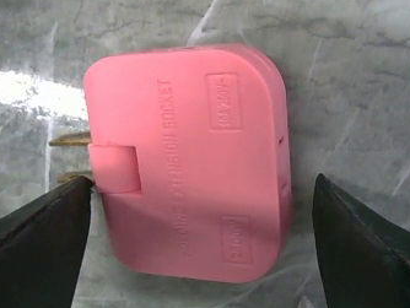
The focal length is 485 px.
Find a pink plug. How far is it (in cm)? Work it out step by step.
Position in the image: (189, 160)
Edges: (182, 47), (197, 278)
Apparent size = √((197 − 182)² + (278 − 47)²) = 231 px
Actual size ≈ 6.8 cm
Depth = focal length × actual size ÷ apparent size = 485 × 6.8 ÷ 231 = 14.3 cm
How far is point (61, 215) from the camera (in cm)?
12.6
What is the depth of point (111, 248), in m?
0.15
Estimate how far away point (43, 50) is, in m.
0.15
